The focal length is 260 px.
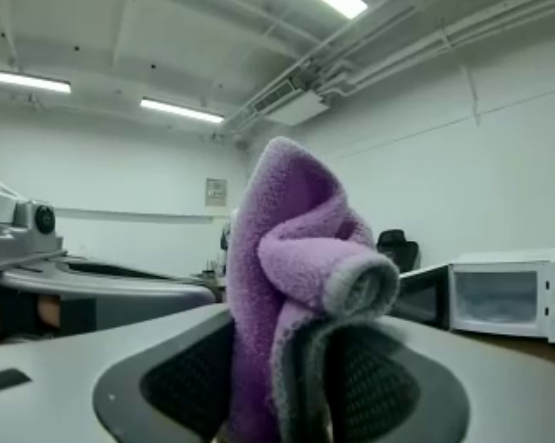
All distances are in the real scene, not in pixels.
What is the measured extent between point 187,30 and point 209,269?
397.6 centimetres

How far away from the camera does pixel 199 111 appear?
333.9cm

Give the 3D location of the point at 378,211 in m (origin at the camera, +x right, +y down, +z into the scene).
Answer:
(1.196, -0.103, 2.968)

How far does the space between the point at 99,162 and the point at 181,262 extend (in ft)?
7.353

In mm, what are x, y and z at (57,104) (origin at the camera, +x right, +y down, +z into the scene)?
(-3499, -1686, 3146)

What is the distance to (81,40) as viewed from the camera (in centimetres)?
235.0

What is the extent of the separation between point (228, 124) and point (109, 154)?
216.1 cm

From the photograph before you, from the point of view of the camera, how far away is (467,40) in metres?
1.619

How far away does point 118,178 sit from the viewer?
397.4cm

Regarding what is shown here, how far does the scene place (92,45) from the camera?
248.2 cm

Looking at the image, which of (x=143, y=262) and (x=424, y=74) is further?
(x=143, y=262)

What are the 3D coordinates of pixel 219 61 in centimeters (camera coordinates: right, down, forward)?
(-81.8, -215.3, 308.5)

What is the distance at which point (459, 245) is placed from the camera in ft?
7.224

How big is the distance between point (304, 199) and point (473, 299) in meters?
1.200

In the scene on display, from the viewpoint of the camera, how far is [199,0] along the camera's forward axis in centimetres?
204.2

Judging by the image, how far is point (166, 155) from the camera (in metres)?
4.461

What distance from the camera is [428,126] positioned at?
7.830 ft

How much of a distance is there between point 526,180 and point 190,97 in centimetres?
424.6

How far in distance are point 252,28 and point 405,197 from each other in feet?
8.412

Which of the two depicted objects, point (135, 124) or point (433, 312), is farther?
point (135, 124)

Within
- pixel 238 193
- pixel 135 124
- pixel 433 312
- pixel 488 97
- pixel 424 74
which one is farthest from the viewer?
pixel 238 193

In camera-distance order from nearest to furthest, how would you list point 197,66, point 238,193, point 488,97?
point 488,97 < point 197,66 < point 238,193

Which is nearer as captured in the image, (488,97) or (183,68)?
(488,97)
